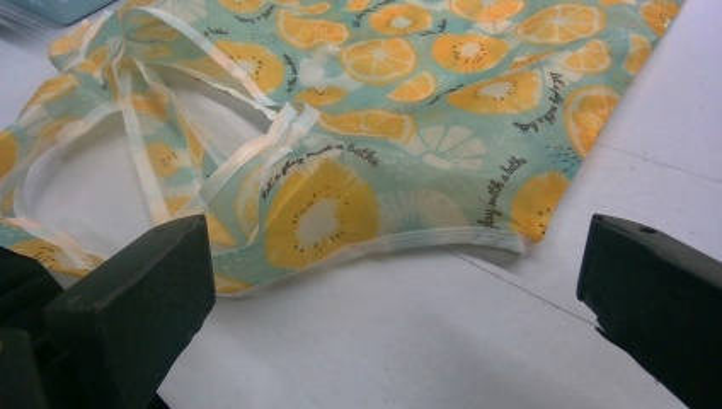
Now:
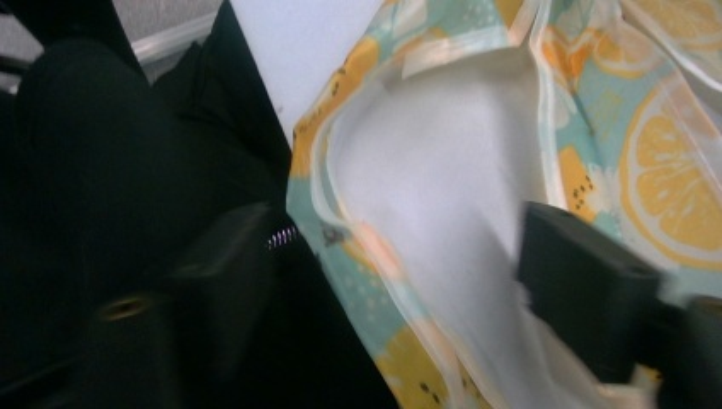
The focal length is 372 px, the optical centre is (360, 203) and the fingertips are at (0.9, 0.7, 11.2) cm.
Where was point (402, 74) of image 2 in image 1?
[59, 147]
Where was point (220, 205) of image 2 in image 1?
out of view
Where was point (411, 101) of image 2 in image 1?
[80, 161]
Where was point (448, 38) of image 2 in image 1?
[80, 119]
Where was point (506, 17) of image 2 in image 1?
[112, 97]
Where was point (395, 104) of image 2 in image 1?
[71, 166]
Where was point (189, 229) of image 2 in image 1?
out of view
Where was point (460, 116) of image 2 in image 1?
[110, 157]
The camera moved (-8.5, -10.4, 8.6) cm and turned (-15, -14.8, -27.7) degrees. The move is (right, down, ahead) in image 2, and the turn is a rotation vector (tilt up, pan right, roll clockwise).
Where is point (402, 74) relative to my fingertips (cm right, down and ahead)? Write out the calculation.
In image 1: (59, 147)
Lens distortion: small
With the camera's turn undone = (59, 147) rotated by (15, 14.8, 27.7) degrees = (244, -51)
Parallax in x = 244 - 402 = -158 px
Pixels from centre = 244 - 360 = -116 px
Depth = (focal length * move right - pixels from centre * move ahead) / parallax = (372 * (-8.5) - (-116) * 8.6) / (-158) = (-3162 - (-997.6)) / (-158) = -2164.4 / (-158) = 13.7 cm
Right of the camera = (x - centre x) * depth / focal length = (402 - 360) * 13.7 / 372 = 1.5 cm
Down from the camera = (y - centre y) * depth / focal length = (74 - 203) * 13.7 / 372 = -4.8 cm
From the fingertips = (right, down, depth) - fingertips = (1.5, -4.8, 13.7) - (0.9, 0.7, 11.2) = (0.6, -5.5, 2.5) cm
Is that point where the fingertips would close? no
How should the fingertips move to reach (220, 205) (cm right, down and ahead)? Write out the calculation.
In image 1: out of view, so can't triangulate
Estimated depth: about 16.3 cm
Right of the camera = (x - centre x) * depth / focal length = (220 - 360) * 16.3 / 372 = -6.1 cm
Down from the camera = (y - centre y) * depth / focal length = (205 - 203) * 16.3 / 372 = 0.1 cm
From the fingertips = (right, down, depth) - fingertips = (-6.1, 0.1, 16.3) - (0.9, 0.7, 11.2) = (-7.0, -0.6, 5.1) cm
Is that point where the fingertips would close? no
